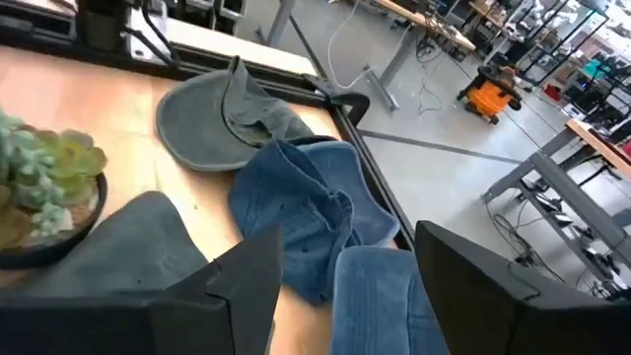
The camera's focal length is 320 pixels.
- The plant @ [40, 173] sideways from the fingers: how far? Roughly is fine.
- Left: 193 mm
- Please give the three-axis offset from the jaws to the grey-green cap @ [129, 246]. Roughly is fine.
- Left: 153 mm, down: 75 mm, forward: 111 mm
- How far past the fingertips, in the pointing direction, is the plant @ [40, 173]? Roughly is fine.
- 100 mm
